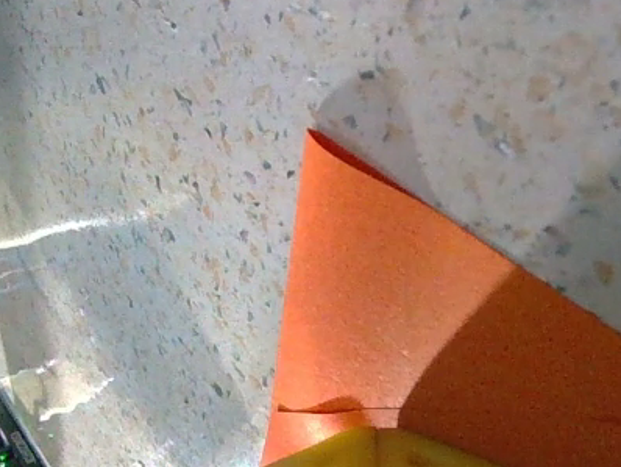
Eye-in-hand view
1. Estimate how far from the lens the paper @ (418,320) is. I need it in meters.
0.078 m.
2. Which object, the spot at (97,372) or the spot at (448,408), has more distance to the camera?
The spot at (97,372).
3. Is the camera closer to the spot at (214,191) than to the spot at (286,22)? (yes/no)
No.
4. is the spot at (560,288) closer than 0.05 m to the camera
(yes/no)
No.
